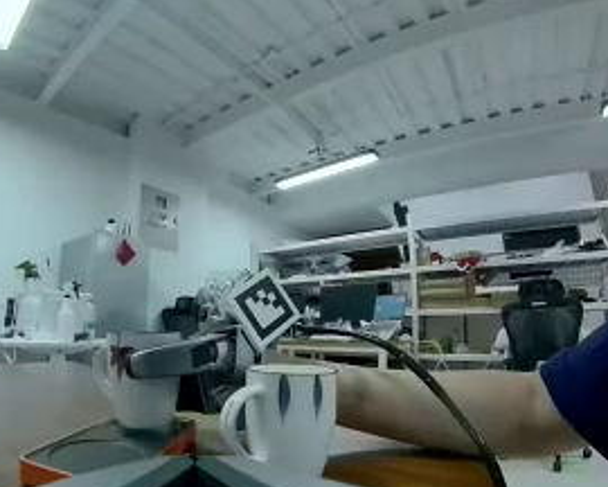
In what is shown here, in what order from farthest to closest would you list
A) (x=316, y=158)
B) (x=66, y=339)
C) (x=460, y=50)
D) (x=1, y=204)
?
(x=316, y=158) → (x=460, y=50) → (x=1, y=204) → (x=66, y=339)

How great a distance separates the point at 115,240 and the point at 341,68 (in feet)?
7.204

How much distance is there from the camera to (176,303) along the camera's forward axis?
2.920m

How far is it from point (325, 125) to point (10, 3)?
3035 mm

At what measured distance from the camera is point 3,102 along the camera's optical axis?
2.020 metres

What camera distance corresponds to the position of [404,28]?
249.7cm

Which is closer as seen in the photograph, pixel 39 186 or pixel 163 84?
pixel 39 186

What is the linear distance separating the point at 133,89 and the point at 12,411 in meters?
3.204

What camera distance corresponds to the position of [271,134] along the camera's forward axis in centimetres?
378.1

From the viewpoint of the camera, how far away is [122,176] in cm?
298.7

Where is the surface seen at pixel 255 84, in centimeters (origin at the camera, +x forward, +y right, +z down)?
(282.2, -34.9, -135.1)

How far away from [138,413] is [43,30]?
292.1 centimetres

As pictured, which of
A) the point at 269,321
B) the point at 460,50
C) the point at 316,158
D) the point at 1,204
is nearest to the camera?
the point at 269,321

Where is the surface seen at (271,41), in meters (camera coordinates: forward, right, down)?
(2.540, -0.172, -1.566)

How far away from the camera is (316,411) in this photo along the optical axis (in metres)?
0.247

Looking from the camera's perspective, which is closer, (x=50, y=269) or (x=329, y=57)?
(x=50, y=269)

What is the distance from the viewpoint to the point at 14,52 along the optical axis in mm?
1926

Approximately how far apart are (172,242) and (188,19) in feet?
6.586

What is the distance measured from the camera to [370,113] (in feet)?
11.766

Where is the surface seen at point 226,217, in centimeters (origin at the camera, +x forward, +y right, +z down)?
(407.1, -91.5, -32.7)

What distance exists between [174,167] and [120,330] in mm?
1965

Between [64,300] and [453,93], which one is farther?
[453,93]

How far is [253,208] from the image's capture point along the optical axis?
4.598 meters
